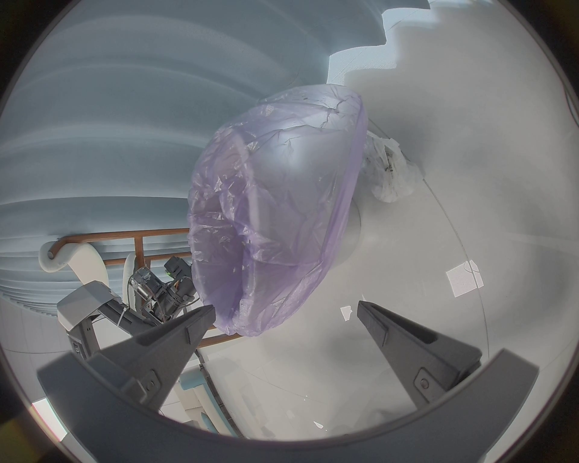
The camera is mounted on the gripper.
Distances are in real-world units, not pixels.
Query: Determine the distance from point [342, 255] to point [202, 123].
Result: Just about 0.389 m.
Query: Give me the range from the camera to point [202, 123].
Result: Estimated at 0.249 m.
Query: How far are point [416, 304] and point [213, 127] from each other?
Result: Best guess: 0.504 m.
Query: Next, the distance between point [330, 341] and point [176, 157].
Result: That's roughly 0.608 m.
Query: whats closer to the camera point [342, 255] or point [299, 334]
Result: It looks like point [342, 255] is nearer.
